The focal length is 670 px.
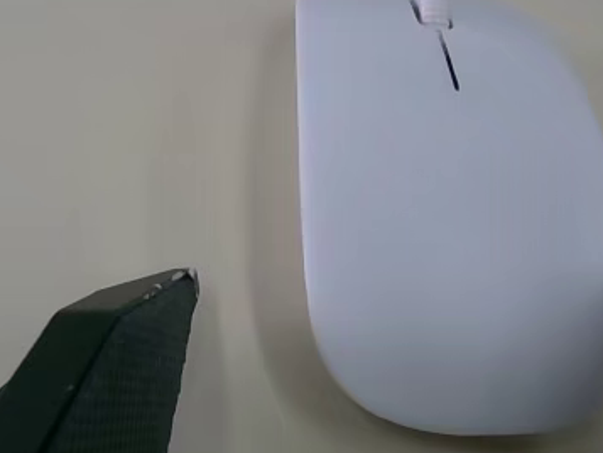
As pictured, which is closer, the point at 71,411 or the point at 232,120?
the point at 71,411

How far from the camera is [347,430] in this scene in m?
0.099

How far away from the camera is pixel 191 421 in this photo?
9.7 cm

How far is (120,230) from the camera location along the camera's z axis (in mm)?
117

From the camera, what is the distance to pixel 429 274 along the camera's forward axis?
0.099 metres

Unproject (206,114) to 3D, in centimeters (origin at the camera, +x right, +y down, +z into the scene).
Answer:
(-1.9, -2.3, 13.7)

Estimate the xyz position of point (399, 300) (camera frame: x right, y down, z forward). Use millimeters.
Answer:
(14, 11, 96)

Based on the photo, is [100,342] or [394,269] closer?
[100,342]

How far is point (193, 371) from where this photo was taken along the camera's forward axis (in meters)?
0.102

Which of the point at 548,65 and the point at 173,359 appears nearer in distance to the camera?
the point at 173,359

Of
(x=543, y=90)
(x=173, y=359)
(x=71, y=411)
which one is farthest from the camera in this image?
(x=543, y=90)

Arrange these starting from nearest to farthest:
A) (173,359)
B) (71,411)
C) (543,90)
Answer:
(71,411), (173,359), (543,90)

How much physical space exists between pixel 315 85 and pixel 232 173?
0.023 m

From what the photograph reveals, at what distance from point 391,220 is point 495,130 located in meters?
0.029

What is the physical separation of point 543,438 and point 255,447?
1.75 inches

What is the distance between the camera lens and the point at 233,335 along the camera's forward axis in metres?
0.106

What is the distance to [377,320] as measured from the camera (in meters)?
0.095

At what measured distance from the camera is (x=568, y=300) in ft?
0.323

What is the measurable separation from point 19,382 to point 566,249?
3.11 inches

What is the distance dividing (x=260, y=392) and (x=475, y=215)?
4.4cm

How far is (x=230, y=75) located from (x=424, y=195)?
0.194ft

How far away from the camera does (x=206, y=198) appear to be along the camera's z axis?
0.123m

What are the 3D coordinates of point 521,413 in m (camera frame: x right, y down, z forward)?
(0.032, 0.028, 0.094)
